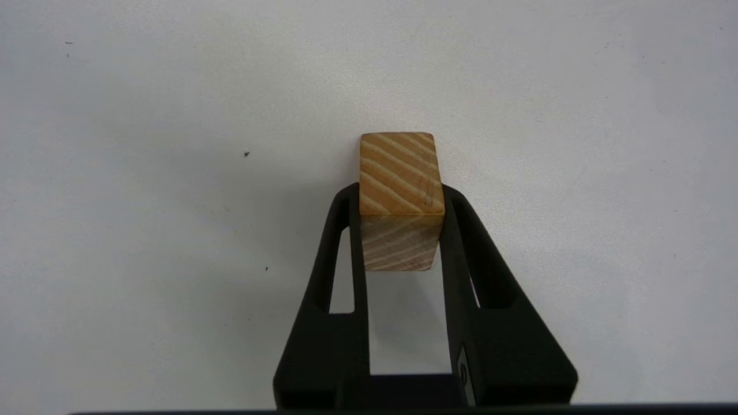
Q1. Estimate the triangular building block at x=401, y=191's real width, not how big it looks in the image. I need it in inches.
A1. 1.0 inches.

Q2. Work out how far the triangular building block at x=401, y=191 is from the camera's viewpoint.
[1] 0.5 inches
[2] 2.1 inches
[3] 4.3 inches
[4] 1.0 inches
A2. 3

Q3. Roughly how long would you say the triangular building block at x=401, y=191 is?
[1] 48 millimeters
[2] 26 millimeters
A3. 1

